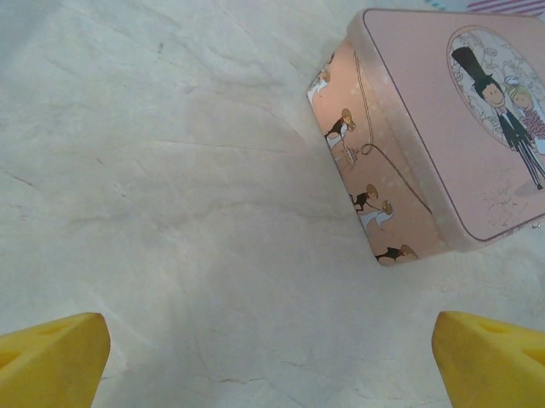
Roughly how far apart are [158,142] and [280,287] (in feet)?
0.43

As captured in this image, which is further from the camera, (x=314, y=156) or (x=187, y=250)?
(x=314, y=156)

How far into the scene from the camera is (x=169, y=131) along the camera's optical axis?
24.1 centimetres

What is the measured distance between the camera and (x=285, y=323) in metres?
0.23

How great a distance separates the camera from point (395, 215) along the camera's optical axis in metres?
0.24

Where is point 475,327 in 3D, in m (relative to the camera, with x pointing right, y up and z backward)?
(0.049, -0.029, -0.078)

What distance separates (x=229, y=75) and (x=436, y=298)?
25.3 cm

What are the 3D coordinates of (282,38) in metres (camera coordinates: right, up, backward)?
(0.014, 0.156, -0.311)

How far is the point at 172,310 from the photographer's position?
202 millimetres

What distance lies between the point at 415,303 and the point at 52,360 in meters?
0.26

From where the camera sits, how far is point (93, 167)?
213mm

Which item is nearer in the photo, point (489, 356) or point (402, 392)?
point (489, 356)

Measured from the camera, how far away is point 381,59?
218 millimetres

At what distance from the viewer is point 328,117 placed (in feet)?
0.91

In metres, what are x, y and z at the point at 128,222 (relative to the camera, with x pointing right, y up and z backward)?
(-0.088, -0.011, -0.210)

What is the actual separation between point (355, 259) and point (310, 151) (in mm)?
95

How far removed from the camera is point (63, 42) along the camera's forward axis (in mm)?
233

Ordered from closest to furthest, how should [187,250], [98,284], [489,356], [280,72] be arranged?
[489,356] < [98,284] < [187,250] < [280,72]

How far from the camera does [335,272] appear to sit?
9.89 inches

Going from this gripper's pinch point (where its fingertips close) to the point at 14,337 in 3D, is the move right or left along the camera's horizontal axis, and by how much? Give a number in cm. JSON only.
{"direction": "left", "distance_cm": 5.8}

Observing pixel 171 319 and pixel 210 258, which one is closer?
pixel 171 319

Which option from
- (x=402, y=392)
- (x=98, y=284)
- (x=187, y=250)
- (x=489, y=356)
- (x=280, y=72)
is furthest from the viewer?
(x=280, y=72)

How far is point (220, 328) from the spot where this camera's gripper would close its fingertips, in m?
0.13

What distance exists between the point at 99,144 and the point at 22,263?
0.08 metres

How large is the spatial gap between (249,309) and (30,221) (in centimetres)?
14.1

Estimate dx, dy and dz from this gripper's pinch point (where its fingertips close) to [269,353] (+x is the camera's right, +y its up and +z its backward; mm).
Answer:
(0, -60, -122)

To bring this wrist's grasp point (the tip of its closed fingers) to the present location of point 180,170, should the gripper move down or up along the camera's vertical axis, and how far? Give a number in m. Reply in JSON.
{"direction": "up", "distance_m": 0.059}
